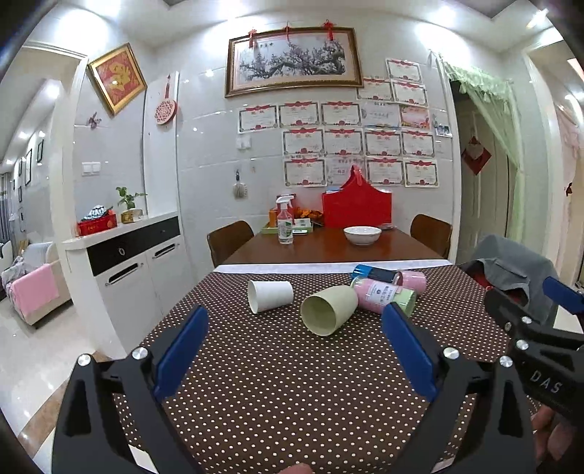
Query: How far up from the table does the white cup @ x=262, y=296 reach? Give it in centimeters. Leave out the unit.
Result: 6.8
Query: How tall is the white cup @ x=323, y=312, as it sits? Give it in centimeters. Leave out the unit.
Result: 7.8
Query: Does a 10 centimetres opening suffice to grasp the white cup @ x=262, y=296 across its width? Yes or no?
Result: Yes
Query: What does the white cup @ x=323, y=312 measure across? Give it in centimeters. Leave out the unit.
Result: 7.2
